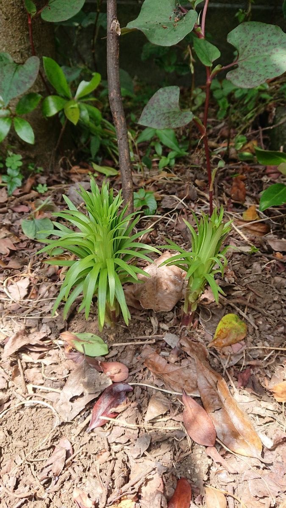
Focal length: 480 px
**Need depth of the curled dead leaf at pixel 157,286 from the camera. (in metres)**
0.584 metres

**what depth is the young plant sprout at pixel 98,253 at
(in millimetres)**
501 millimetres

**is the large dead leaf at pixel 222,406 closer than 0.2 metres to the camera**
No

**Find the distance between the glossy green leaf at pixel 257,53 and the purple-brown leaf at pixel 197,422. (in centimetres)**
40.3 centimetres

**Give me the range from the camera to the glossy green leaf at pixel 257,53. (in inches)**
20.7 inches

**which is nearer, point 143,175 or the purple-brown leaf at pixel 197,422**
The purple-brown leaf at pixel 197,422

